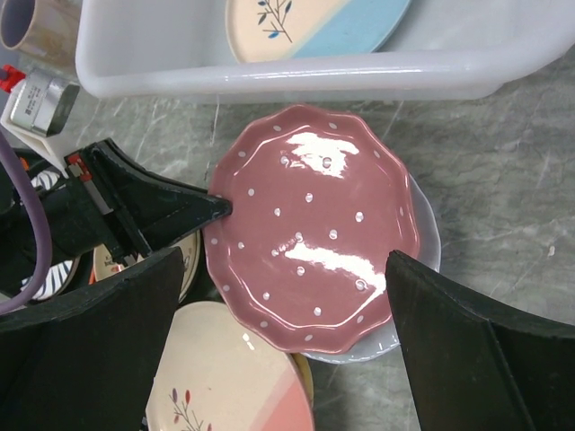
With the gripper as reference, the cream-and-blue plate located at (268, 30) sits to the left.
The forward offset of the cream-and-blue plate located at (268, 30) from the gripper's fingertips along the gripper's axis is 30 cm.
